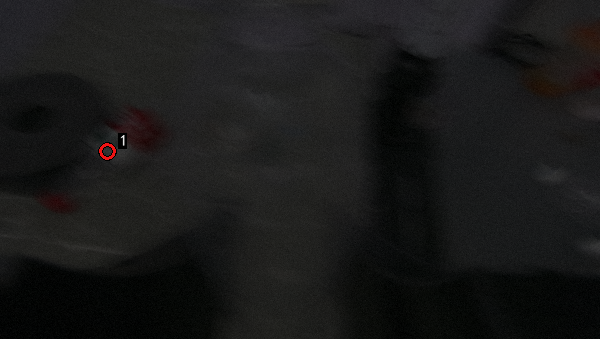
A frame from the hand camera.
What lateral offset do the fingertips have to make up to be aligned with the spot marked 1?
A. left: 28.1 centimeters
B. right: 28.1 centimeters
A. left: 28.1 centimeters
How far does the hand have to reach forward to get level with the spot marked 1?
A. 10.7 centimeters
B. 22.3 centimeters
B. 22.3 centimeters
